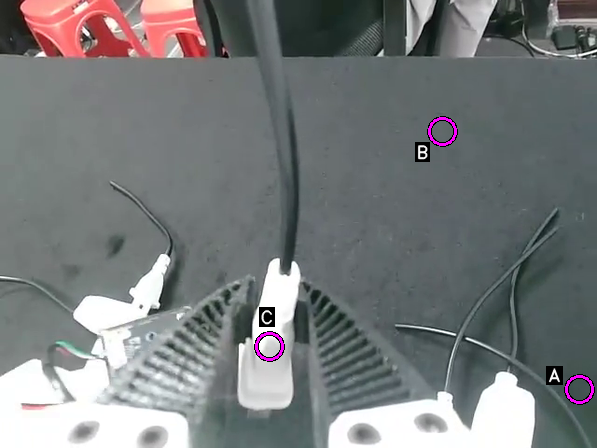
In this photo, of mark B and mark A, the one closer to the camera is mark A.
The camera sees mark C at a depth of 121 millimeters.
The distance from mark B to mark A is 195 millimeters.
